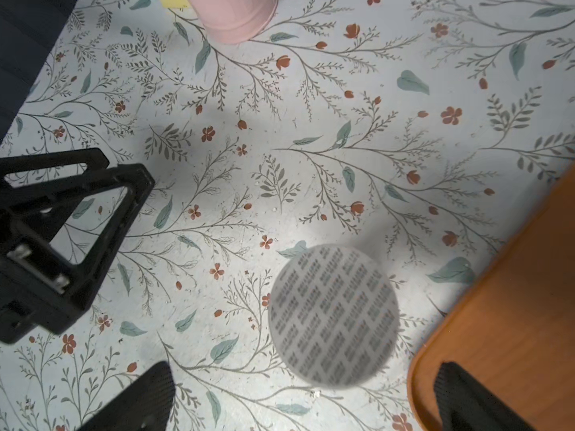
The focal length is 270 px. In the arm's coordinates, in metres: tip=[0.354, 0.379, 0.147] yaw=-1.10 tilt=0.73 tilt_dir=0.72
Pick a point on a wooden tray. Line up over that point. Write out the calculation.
Wooden tray: at (574, 328)
Spot straight below the gripper: (318, 367)
Offset right in the picture: about 0.158 m
Offset up in the picture: about 0.007 m
Picture right, in the arm's axes = (cos(yaw), sin(yaw)) = (cos(-1.10), sin(-1.10)) = (0.454, -0.891)
Picture up, in the arm's axes = (-sin(yaw), cos(yaw)) = (0.891, 0.454)
Move = offset right * picture right + offset up * picture up = 0.158 * (0.454, -0.891) + 0.007 * (0.891, 0.454) = (0.078, -0.138) m
New position = tip + move = (0.354, 0.379) + (0.078, -0.138) = (0.432, 0.241) m
Length of the move = sqrt(0.078^2 + (-0.138)^2) = 0.159 m
Lined up before the move (within 0.02 m)? 0.159 >= 0.02, so no
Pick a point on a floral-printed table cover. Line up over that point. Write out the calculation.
Floral-printed table cover: at (385, 129)
Spot straight below the gripper: (318, 367)
Offset right in the picture: about 0.042 m
Offset up in the picture: about 0.164 m
Picture right, in the arm's axes = (cos(yaw), sin(yaw)) = (cos(-1.10), sin(-1.10)) = (0.454, -0.891)
Picture up, in the arm's axes = (-sin(yaw), cos(yaw)) = (0.891, 0.454)
Move = offset right * picture right + offset up * picture up = 0.042 * (0.454, -0.891) + 0.164 * (0.891, 0.454) = (0.165, 0.037) m
New position = tip + move = (0.354, 0.379) + (0.165, 0.037) = (0.519, 0.416) m
Length of the move = sqrt(0.165^2 + 0.037^2) = 0.169 m
Lined up before the move (within 0.02 m)? 0.169 >= 0.02, so no
